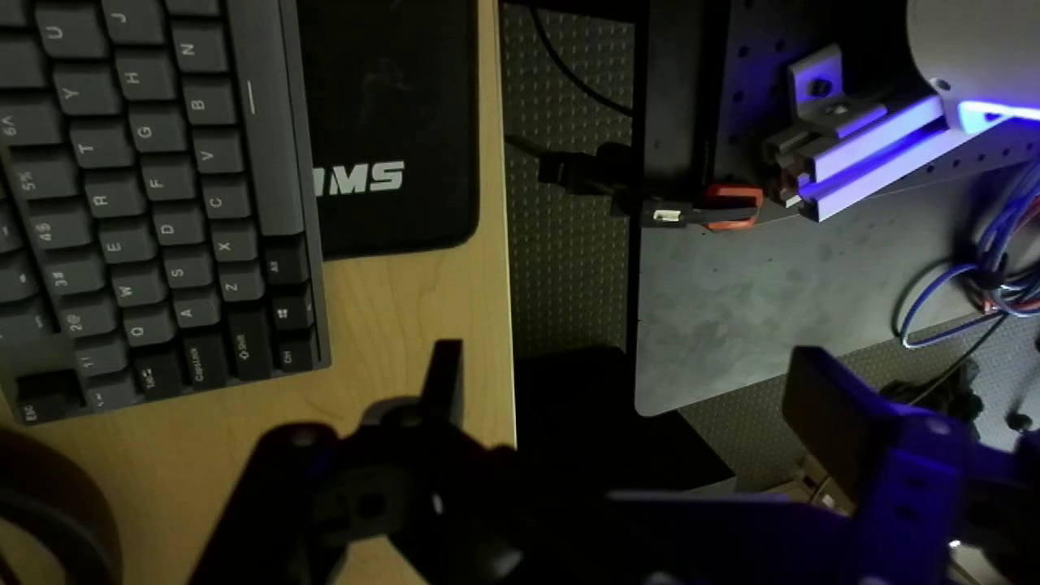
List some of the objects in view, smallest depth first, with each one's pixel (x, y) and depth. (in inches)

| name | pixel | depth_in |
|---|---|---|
| black computer keyboard | [159, 240] | 9.4 |
| black mouse pad | [392, 87] | 10.6 |
| white cylindrical device | [982, 58] | 11.8 |
| blue cable bundle | [1018, 295] | 22.0 |

